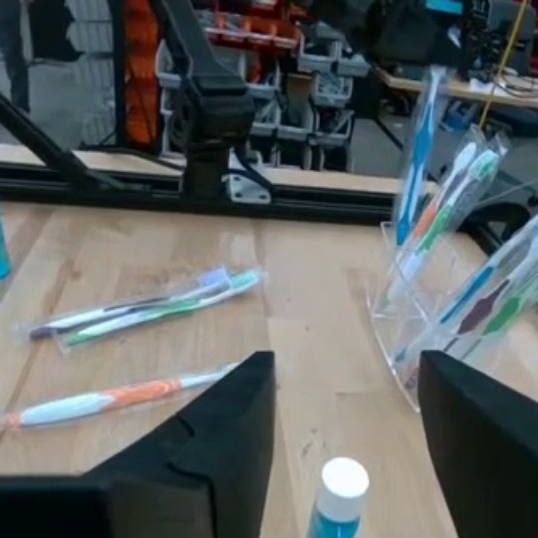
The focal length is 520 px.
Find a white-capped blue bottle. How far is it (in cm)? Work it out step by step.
Position in the image: (346, 477)
Endpoints: (314, 510), (359, 521)
Size in the image = sqrt((359 - 314)^2 + (521 - 510)^2) = 46 px
True size: about 2.2 cm
Distance = focal length * true size / size in the image = 520 * 2.2 / 46 = 24.9 cm
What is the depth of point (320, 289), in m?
0.542
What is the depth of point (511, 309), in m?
0.356
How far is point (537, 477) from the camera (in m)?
0.063
